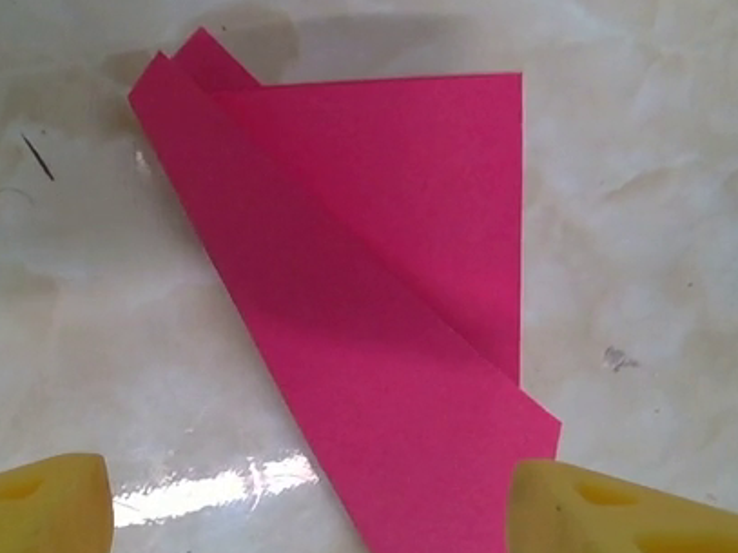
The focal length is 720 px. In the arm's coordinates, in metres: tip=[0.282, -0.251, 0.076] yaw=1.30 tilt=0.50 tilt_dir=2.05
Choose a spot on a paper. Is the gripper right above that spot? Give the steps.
Paper: pixel (350, 207)
Going straight down, the gripper lands at: (200, 356)
Offset right in the image ≈ 0.024 m
Offset up in the image ≈ 0.034 m
Image right, in the arm's axes = (cos(yaw), sin(yaw)) = (cos(1.30), sin(1.30)) = (0.267, 0.964)
Image up, in the arm's axes = (-sin(yaw), cos(yaw)) = (-0.964, 0.267)
Move = offset right · image right + offset up · image up = 0.024 · (0.267, 0.964) + 0.034 · (-0.964, 0.267) = (-0.026, 0.032) m
Target = tip + move = (0.282, -0.251) + (-0.026, 0.032) = (0.256, -0.219) m
Distance to move = √((-0.026)² + 0.032²) = 0.041 m
Lined up (within 0.02 m)? 0.041 ≥ 0.02, so no
